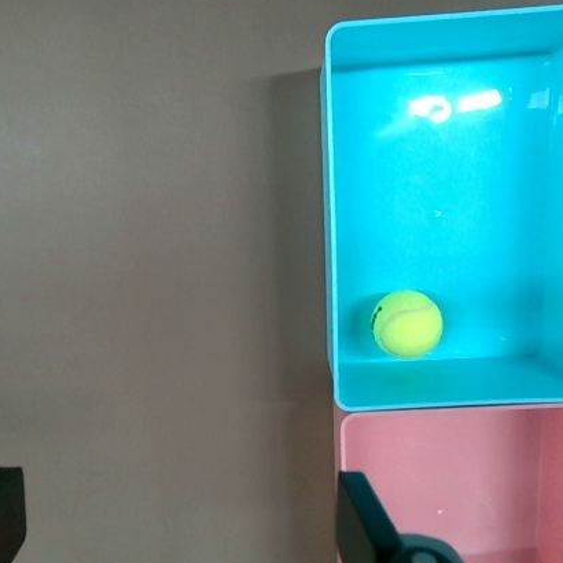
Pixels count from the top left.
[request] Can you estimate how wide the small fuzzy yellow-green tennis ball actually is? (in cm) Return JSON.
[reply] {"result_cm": 6.3}
